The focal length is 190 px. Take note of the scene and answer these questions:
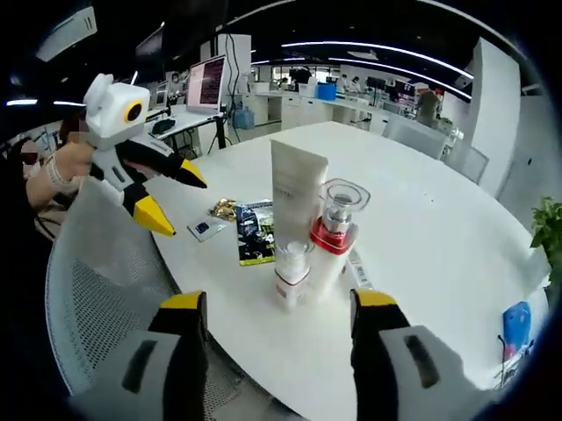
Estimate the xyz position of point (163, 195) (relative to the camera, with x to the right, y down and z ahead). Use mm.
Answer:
(-306, -41, 421)

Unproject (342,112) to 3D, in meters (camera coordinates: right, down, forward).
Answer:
(1.080, -1.695, 2.752)

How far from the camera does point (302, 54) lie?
415.3 cm

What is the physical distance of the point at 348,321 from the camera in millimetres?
199

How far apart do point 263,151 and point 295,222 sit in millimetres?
514

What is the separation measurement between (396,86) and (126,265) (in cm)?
512.4

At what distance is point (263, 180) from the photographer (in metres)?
0.472

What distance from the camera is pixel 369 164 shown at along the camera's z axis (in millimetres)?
575

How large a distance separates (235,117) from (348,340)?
3877mm

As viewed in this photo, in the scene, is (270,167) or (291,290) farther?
(270,167)

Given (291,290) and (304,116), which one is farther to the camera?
(304,116)

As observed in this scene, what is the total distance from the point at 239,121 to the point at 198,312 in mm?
3811

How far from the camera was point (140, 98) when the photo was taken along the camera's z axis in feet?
0.419

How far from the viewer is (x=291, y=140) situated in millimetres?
730

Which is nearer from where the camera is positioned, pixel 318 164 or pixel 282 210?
pixel 318 164

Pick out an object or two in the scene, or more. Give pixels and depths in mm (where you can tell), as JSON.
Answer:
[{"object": "tube", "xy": [296, 197], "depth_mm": 164}, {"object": "sachet", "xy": [255, 232], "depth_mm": 325}, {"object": "table", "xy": [439, 237]}, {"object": "white mesh chair", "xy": [92, 297]}]

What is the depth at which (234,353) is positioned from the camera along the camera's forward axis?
16.8 centimetres

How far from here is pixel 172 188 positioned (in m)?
0.447
